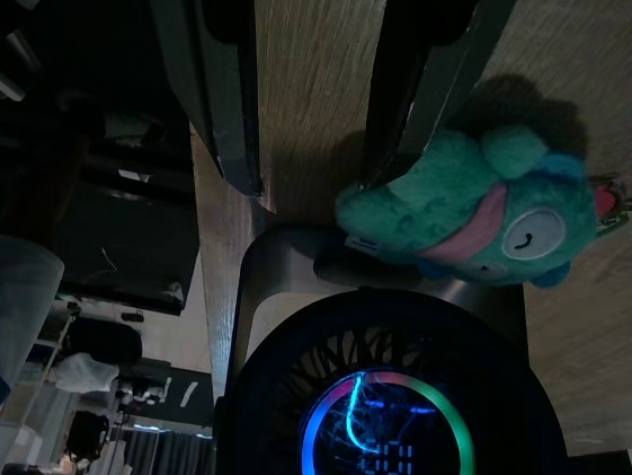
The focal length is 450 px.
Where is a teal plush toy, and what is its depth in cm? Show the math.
Pixel: (495, 210)
Edge pixels: (338, 197), (595, 209)
Size in pixels = √((595 − 338)² + (209 − 197)²) = 257 px
True size ≈ 10.3 cm
Distance = focal length × true size / size in pixels = 450 × 10.3 / 257 = 18.0 cm
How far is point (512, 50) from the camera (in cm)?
15.9
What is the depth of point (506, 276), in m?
0.199
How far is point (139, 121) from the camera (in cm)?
111.7
